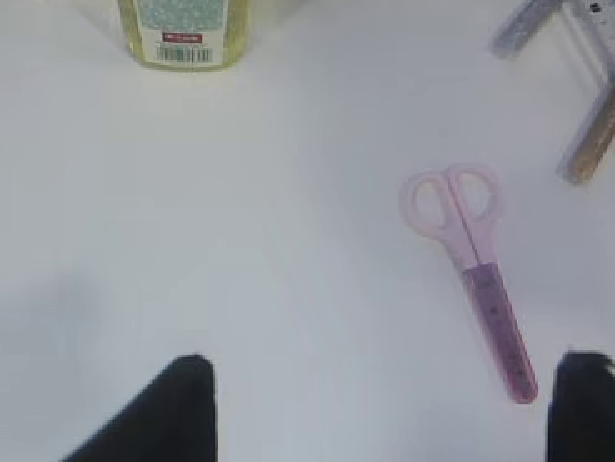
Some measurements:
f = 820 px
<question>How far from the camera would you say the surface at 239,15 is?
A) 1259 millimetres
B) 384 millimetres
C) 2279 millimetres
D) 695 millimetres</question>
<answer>B</answer>
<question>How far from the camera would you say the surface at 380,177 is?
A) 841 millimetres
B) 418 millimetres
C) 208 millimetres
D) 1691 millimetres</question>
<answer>B</answer>
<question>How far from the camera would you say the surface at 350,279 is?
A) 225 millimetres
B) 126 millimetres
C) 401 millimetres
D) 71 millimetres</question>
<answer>C</answer>
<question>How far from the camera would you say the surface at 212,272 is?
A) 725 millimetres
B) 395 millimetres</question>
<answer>B</answer>
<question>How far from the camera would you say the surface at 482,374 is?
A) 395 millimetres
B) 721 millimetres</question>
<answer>A</answer>
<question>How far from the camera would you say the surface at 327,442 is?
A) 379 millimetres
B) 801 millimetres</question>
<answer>A</answer>
